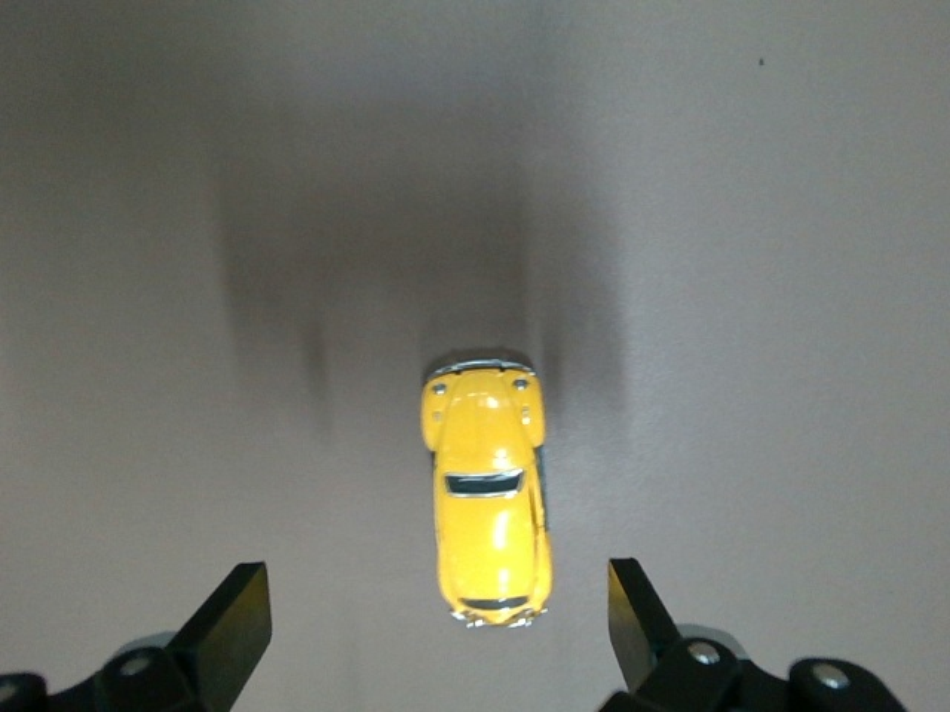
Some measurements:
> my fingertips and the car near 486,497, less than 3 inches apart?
yes
